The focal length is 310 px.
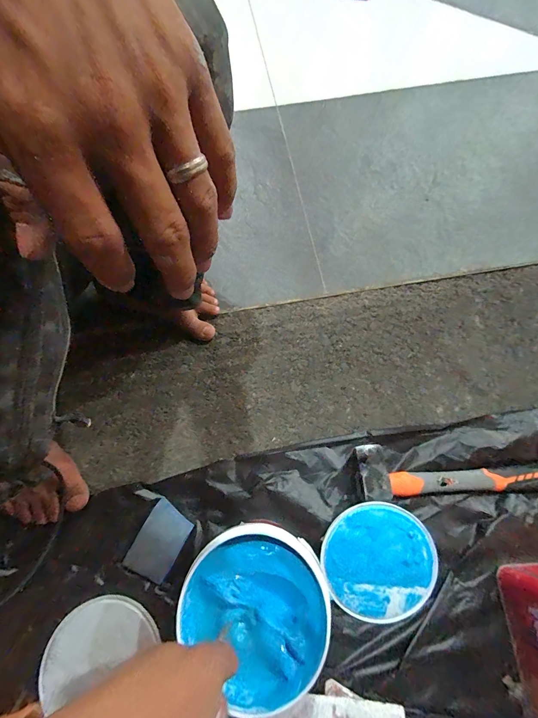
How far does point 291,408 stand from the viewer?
48.2 centimetres

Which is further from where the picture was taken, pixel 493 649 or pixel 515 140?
pixel 515 140

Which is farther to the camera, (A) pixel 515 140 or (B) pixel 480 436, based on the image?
(A) pixel 515 140

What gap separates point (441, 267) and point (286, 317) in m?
0.30

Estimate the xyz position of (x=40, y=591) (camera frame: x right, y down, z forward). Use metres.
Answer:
(-0.301, 0.306, 0.404)

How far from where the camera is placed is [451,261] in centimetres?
56.6

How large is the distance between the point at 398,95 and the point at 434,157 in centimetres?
22.4

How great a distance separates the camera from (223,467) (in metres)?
0.45

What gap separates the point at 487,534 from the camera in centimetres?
41.3

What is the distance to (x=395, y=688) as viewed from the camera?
1.177 feet

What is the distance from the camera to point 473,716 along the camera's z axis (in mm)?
345

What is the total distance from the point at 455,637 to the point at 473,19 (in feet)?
4.54

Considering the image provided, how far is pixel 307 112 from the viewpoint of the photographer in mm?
723

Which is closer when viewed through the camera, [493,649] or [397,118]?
[493,649]

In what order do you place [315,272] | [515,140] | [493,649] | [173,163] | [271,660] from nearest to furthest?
[173,163] → [271,660] → [493,649] → [315,272] → [515,140]

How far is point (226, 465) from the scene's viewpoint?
0.45 meters

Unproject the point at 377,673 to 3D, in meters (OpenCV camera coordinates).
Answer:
(0.129, 0.375, 0.366)

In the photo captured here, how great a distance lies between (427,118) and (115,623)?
1.09 meters

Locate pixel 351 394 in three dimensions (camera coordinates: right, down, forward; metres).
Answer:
(0.131, 0.057, 0.488)

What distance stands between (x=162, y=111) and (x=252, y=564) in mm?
375

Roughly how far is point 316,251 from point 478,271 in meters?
0.30

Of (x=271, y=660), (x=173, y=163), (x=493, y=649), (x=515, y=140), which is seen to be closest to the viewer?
(x=173, y=163)

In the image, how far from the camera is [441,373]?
1.624 ft
